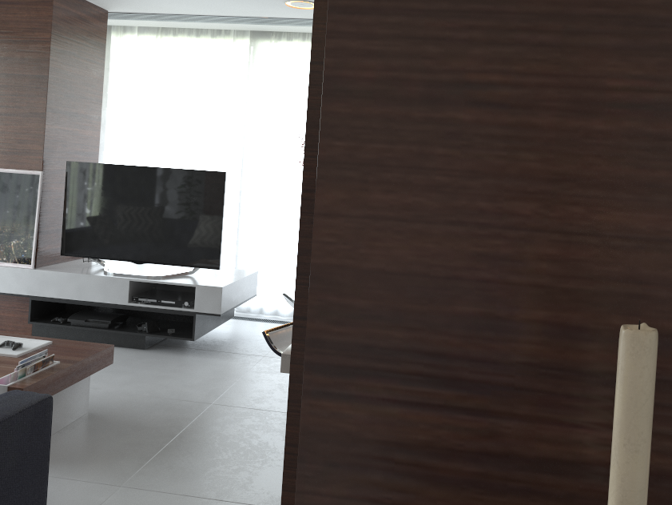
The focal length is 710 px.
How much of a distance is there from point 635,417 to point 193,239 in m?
4.99

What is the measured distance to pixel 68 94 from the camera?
5.32 m

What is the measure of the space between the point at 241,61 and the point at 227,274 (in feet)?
6.84

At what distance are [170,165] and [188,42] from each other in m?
1.15

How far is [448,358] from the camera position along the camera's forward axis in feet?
1.61

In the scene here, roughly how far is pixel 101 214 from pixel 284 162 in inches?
67.6

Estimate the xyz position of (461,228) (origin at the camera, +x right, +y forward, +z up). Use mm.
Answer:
(86, 481, 16)

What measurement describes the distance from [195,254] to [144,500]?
7.95ft

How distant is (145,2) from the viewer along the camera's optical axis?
5338mm

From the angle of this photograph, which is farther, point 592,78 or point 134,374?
point 134,374

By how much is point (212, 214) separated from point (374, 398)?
469cm

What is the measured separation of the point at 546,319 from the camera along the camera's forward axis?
478 mm

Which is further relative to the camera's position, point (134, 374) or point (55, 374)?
point (134, 374)

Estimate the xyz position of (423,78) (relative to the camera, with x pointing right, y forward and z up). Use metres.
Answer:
(0.06, 0.47, 0.12)

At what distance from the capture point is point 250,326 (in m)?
6.04

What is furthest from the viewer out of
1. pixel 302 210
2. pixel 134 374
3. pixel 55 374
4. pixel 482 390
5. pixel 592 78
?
pixel 134 374

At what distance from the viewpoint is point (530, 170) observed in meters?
0.47

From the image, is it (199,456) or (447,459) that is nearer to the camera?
(447,459)

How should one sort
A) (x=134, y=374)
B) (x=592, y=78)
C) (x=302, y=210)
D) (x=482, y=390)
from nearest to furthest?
(x=592, y=78)
(x=482, y=390)
(x=302, y=210)
(x=134, y=374)

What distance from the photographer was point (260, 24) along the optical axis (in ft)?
19.1

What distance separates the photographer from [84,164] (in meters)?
5.22

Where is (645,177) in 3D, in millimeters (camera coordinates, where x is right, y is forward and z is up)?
(203, 456, 49)

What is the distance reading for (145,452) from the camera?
338 centimetres
